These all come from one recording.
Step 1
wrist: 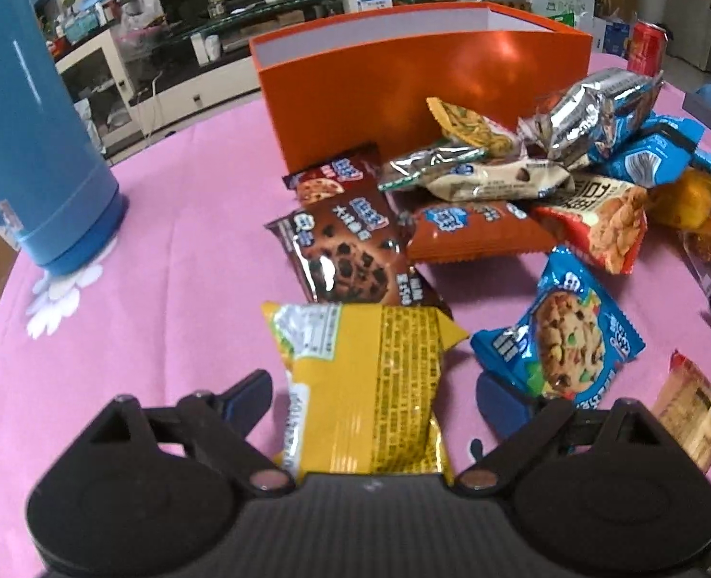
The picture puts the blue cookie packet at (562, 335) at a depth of 132 millimetres.
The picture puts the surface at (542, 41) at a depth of 203 millimetres.
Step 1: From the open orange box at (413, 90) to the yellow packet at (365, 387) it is 204 millimetres.
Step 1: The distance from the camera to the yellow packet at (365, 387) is 118 millimetres.
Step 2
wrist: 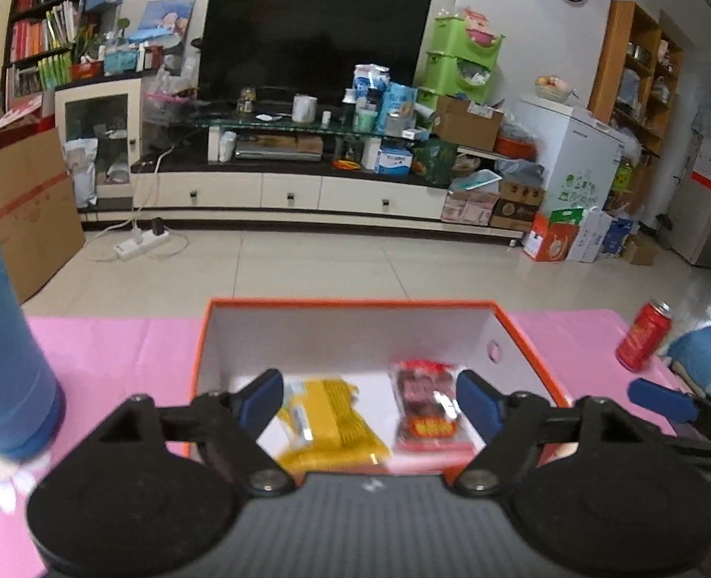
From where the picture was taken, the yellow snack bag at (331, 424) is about 273 millimetres away.
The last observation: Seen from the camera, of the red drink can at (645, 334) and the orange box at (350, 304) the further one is the red drink can.
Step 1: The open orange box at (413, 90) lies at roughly 221 millimetres from the camera.
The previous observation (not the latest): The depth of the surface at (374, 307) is 140 millimetres.
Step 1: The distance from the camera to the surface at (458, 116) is 225 millimetres.
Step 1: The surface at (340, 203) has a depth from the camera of 197 millimetres.
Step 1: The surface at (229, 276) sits 226 millimetres from the camera.
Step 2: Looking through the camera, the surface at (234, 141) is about 1346 millimetres away.
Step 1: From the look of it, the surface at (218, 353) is 191 millimetres from the camera.
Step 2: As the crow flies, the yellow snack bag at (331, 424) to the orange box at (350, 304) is 109 millimetres.
